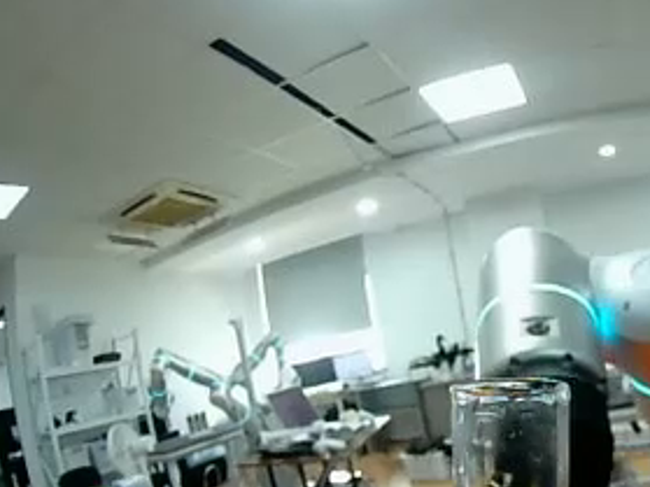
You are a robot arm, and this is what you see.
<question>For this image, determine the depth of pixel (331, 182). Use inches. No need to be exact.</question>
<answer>169 inches</answer>
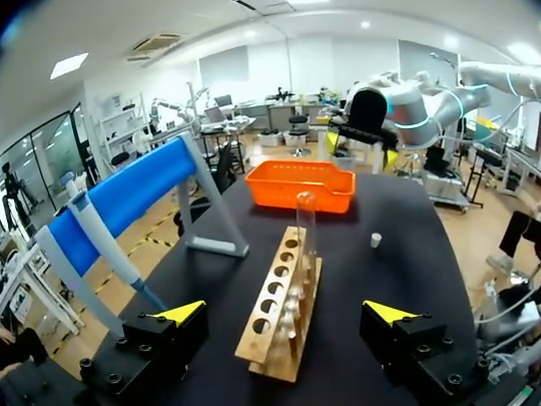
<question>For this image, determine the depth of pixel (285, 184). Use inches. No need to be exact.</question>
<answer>21 inches</answer>
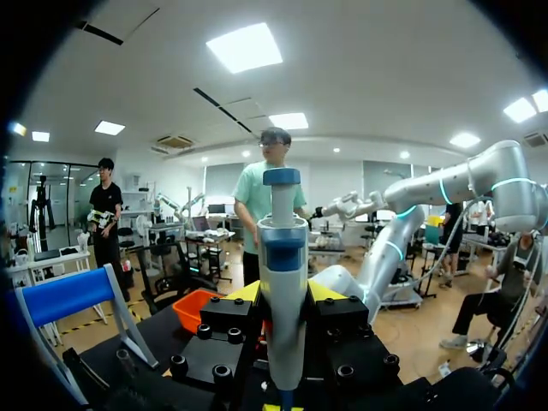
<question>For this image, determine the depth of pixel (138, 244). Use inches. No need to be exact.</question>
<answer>118 inches</answer>
